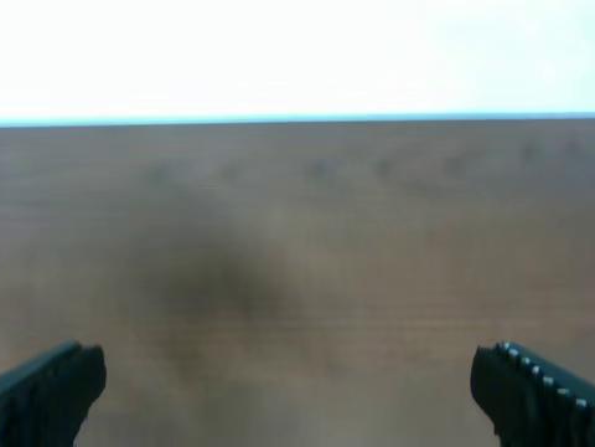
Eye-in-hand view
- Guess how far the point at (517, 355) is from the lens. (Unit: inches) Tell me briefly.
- The camera is separated from the point at (517, 355) by 3 in.
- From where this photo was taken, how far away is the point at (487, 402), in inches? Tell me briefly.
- The distance from the camera to the point at (487, 402) is 4 in.
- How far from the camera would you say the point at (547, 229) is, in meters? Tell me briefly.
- The point at (547, 229) appears at a camera distance of 0.52 m.
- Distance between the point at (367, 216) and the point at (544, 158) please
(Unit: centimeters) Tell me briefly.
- Going straight from the point at (367, 216) to the point at (544, 158) covers 32 cm.
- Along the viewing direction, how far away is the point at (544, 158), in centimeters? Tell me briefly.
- Relative to the camera, the point at (544, 158) sits at a depth of 61 cm.
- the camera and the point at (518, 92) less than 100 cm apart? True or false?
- True.
